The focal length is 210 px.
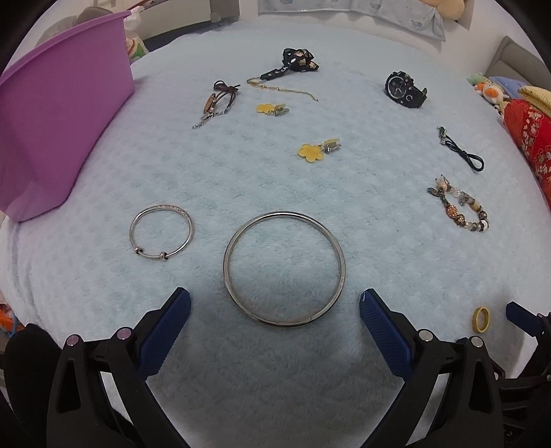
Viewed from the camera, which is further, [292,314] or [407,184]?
[407,184]

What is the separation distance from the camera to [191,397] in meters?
0.085

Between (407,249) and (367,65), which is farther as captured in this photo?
(367,65)

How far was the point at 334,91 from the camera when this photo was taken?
0.759 ft

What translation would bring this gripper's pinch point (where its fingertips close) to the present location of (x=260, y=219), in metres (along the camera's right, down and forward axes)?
(-0.010, -0.042, 0.006)

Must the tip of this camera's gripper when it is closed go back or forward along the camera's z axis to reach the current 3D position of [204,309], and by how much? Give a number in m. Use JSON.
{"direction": "back", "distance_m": 0.020}

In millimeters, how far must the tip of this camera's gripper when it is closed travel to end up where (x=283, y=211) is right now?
49

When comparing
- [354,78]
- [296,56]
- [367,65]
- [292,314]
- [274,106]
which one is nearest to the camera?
[292,314]

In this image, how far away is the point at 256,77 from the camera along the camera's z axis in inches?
9.94

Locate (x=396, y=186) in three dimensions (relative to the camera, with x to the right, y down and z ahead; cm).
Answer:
(10.1, -3.7, 15.3)

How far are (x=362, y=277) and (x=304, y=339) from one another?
0.051 metres

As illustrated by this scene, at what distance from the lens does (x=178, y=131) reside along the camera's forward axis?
0.618ft

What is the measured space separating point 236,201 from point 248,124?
0.095 meters

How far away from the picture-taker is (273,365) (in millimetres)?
97

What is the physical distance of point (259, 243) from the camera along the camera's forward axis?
130 millimetres

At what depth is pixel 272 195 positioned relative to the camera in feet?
0.481

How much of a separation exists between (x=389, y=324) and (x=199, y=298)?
0.101 meters

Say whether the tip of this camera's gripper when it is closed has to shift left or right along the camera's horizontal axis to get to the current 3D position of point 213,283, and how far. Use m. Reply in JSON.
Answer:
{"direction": "left", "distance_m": 0.036}

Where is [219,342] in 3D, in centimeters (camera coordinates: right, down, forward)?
(-3.1, 6.1, 10.2)

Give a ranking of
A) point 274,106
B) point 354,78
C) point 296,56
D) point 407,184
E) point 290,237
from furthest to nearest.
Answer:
point 354,78
point 296,56
point 274,106
point 407,184
point 290,237

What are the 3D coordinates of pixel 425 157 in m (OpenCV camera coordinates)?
(0.161, -0.078, 0.175)

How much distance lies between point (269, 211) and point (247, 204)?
0.052 feet

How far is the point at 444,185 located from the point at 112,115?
45.4 cm

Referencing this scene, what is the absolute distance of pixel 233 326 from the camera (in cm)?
10.6

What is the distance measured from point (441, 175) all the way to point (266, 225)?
17.8 centimetres

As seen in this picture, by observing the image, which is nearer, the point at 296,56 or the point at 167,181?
the point at 167,181

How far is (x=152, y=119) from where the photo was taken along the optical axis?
0.683ft
